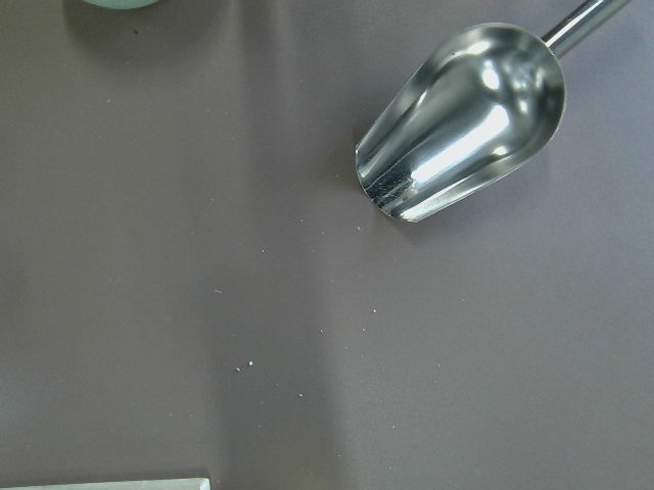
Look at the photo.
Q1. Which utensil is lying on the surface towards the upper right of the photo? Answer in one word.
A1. Scoop

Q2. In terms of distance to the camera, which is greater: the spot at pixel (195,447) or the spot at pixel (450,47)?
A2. spot at pixel (195,447)

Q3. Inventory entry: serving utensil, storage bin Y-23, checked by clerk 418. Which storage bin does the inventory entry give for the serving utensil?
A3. Bin Y-23

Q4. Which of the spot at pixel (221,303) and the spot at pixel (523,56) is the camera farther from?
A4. spot at pixel (221,303)

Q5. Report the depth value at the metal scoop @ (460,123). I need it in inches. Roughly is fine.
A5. 13

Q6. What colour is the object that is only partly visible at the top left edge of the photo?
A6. It is a pale green colour.

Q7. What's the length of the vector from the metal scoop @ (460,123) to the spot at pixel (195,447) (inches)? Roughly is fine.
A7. 12

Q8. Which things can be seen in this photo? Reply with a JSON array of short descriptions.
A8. ["shiny metal scoop", "pale green rounded object, partly in view", "pale straight-edged object, partly in view", "small light specks", "grey-brown surface"]

